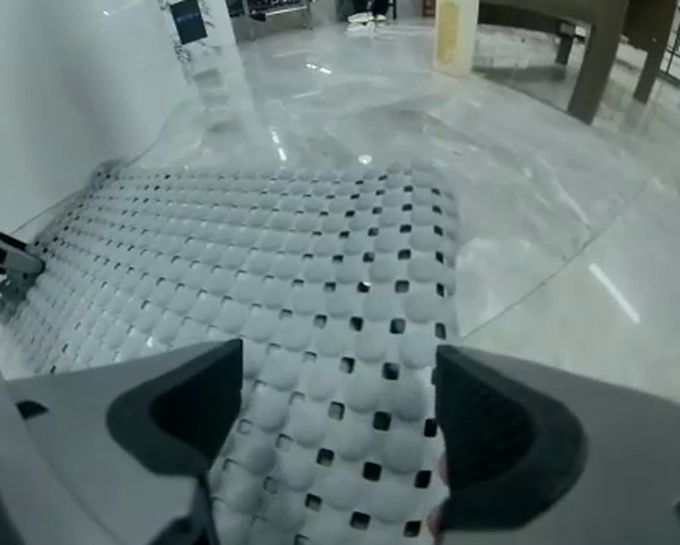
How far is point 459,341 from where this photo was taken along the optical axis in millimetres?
171

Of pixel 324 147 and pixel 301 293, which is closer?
pixel 301 293

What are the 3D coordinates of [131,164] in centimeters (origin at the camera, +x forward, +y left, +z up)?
(38.7, 43.7, 20.5)

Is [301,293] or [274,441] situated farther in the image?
[301,293]

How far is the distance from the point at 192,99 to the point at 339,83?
20.19 inches

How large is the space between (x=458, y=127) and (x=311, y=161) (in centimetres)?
24.6

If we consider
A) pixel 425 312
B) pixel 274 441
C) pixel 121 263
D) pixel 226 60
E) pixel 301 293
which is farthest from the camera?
pixel 226 60

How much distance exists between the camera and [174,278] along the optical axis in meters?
0.22

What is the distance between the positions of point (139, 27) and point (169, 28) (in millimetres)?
2138

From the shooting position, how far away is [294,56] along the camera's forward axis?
0.82m

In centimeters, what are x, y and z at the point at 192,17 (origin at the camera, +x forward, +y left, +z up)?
(132.8, 140.9, 229.6)

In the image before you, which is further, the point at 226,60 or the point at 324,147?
the point at 226,60

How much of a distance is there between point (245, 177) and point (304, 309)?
218 millimetres

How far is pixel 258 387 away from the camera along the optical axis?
16.5 centimetres

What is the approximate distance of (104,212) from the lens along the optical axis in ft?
1.00

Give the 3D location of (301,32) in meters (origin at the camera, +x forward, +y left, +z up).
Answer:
(1.657, 0.371, 2.254)

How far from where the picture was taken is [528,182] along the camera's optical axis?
250mm

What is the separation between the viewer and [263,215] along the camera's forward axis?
0.26 metres

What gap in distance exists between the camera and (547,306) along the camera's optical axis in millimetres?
174

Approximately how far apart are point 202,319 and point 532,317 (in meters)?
0.27

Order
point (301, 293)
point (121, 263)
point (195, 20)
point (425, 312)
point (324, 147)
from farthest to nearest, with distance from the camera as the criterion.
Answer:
point (195, 20), point (324, 147), point (121, 263), point (301, 293), point (425, 312)

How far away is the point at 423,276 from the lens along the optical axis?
19.5cm

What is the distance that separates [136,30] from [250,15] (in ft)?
8.08
